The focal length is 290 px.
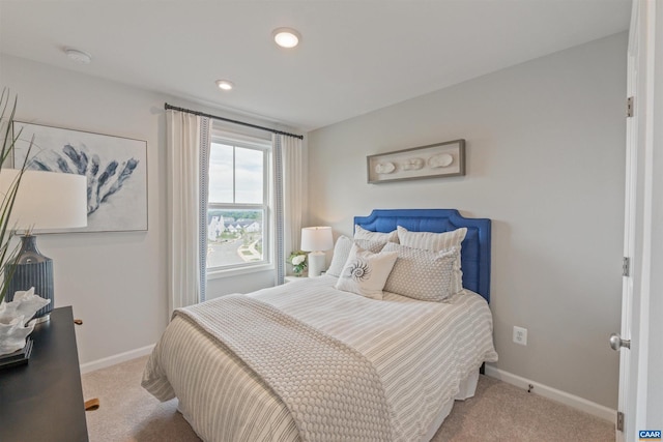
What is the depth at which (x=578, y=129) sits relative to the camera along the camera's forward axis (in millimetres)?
1956

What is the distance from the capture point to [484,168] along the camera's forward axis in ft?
7.86

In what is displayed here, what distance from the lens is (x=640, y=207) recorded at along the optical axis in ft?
2.32

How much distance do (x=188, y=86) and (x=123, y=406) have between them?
253 centimetres

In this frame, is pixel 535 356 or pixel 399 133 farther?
pixel 399 133

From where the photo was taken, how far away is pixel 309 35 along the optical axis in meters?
1.85

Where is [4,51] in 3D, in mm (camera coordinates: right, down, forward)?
(-2272, -1181, 2039)

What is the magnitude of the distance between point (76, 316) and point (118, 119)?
5.47 ft

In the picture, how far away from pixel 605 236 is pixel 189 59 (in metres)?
3.07

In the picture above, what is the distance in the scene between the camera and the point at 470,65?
88.0 inches

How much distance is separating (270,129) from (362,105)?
1.16m

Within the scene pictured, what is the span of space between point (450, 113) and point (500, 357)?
2.07 meters

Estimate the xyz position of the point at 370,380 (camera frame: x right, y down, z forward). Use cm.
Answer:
(17, 68, 126)

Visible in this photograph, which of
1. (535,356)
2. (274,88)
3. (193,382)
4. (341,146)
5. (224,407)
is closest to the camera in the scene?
(224,407)

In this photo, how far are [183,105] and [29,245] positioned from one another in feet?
6.23

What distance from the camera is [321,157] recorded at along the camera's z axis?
12.5 ft

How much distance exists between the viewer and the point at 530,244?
2164mm

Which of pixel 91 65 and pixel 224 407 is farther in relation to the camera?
pixel 91 65

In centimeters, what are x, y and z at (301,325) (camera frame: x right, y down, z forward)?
(-16, 57, 158)

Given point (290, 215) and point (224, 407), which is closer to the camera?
point (224, 407)

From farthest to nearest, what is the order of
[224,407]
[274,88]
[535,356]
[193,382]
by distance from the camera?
1. [274,88]
2. [535,356]
3. [193,382]
4. [224,407]

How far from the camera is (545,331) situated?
2117mm

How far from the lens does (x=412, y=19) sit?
1.70 m
